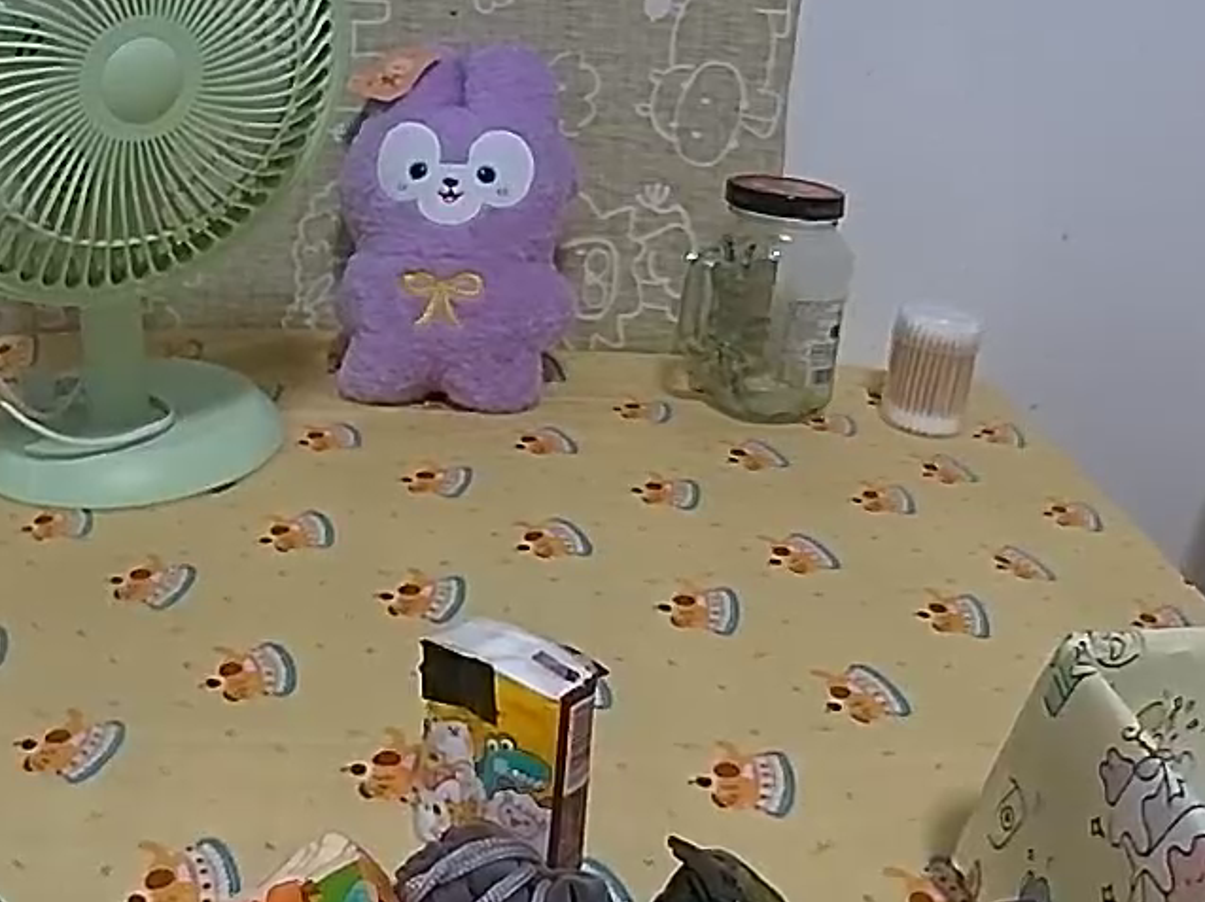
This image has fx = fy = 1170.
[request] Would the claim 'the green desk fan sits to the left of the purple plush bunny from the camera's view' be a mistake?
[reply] No.
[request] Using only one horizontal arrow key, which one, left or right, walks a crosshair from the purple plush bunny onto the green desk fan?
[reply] Left.
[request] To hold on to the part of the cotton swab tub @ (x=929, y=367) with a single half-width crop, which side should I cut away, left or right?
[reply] Left.
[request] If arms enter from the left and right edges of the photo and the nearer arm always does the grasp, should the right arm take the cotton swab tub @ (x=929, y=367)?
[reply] Yes.
